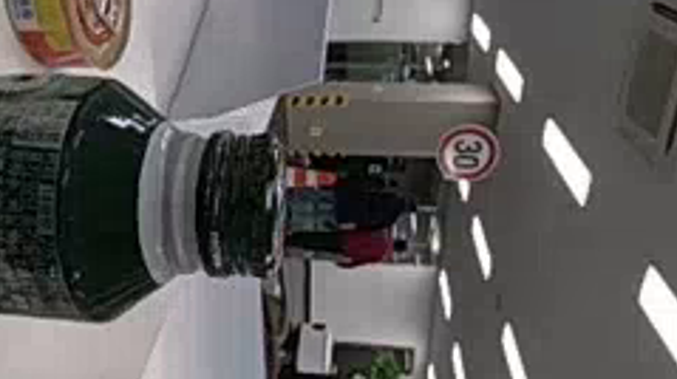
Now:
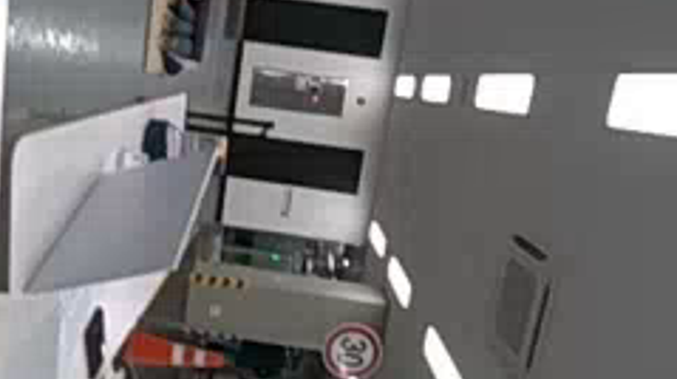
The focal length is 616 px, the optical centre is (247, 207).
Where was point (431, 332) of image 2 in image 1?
[550, 123]
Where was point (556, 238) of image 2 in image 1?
out of view
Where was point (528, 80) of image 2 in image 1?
out of view
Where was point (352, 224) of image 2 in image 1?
[451, 21]
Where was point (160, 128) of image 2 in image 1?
out of view
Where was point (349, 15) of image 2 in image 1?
out of view
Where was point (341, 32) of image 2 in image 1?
out of view
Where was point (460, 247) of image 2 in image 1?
[582, 27]
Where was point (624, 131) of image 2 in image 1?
out of view
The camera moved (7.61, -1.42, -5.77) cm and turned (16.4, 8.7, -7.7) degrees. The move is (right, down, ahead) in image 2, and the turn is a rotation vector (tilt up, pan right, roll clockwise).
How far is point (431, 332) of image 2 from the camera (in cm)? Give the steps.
Match in image 1: (550, 123)
Lens distortion: small
With the camera's turn undone = (550, 123) rotated by (-16.4, -8.7, 7.7) degrees = (440, 334)
Parallax in x = 440 - 431 = 9 px, too small to triangulate
Estimated depth ≈ 617.5 cm
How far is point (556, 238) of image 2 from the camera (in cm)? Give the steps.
Match in image 1: out of view, so can't triangulate
Estimated depth ≈ 378.7 cm
